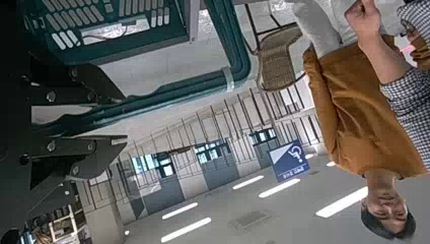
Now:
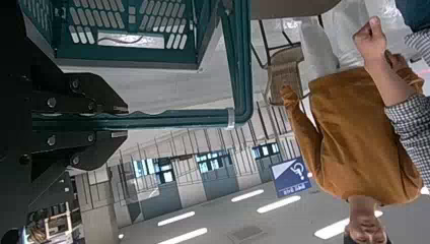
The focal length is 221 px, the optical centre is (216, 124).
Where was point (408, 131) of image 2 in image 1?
[404, 108]
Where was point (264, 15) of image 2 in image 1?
out of view
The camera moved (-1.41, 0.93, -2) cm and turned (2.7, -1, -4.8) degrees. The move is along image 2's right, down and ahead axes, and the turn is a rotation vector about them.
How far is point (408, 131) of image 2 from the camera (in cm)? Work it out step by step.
Match in image 1: (404, 108)
Lens distortion: small
With the camera's turn undone = (404, 108) rotated by (-2.7, 1, 4.8) degrees = (411, 134)
Parallax in x = 411 - 408 = 3 px, too small to triangulate
Estimated depth: about 63.7 cm
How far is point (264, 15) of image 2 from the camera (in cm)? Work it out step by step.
Match in image 1: out of view, so can't triangulate
Estimated depth: about 55.7 cm
